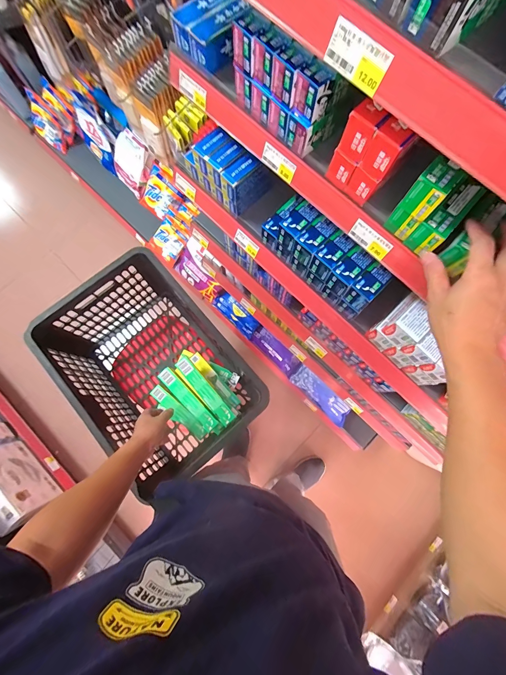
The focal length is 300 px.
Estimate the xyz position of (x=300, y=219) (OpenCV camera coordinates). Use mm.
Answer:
(77, -193, 488)

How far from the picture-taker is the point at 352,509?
114.0cm

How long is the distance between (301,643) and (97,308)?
2.540ft

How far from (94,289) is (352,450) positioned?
1.08m

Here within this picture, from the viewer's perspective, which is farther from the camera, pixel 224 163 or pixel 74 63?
pixel 74 63

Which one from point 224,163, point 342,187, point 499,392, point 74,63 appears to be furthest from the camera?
point 74,63

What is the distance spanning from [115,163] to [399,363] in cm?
136.5

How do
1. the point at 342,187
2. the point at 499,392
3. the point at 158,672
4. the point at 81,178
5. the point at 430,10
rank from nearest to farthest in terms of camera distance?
the point at 158,672 < the point at 430,10 < the point at 499,392 < the point at 342,187 < the point at 81,178

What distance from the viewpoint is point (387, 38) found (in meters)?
0.24

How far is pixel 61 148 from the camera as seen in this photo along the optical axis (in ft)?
4.46

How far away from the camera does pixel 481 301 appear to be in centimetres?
30.1

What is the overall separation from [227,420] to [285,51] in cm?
60.9

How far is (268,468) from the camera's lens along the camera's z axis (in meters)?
1.28

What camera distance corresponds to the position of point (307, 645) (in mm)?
236

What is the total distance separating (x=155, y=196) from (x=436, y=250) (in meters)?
1.24

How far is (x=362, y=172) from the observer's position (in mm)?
360

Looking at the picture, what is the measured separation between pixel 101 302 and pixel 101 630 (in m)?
0.70

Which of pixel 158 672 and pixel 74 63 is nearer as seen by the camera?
pixel 158 672

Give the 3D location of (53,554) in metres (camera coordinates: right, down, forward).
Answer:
(-0.239, 0.261, 0.359)

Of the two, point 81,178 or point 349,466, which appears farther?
point 81,178

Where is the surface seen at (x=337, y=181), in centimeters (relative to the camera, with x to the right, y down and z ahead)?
(11.1, -20.5, 39.3)

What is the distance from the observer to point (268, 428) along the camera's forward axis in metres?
1.31

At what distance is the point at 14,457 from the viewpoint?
3.366 feet
